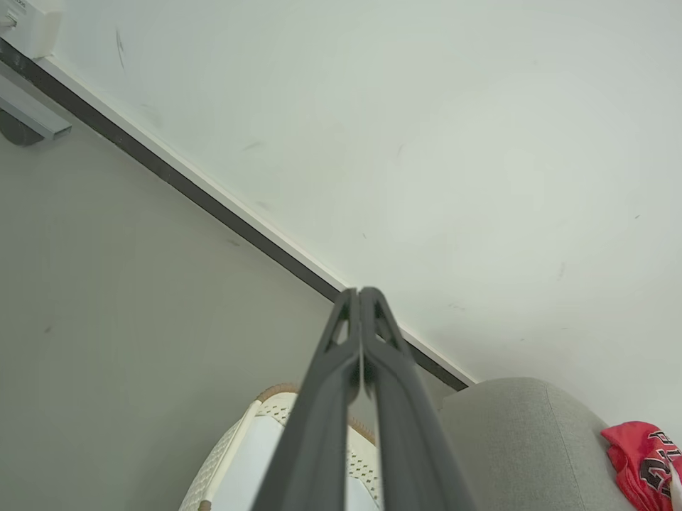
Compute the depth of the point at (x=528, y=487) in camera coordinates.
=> 476 mm
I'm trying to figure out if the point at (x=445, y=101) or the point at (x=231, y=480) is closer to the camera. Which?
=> The point at (x=231, y=480)
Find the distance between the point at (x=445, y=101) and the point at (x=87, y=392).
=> 672 mm
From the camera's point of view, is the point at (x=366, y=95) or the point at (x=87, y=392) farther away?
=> The point at (x=366, y=95)
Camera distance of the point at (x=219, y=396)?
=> 548 mm
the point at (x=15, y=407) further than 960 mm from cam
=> No
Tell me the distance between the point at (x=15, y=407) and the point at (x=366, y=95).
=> 641 mm
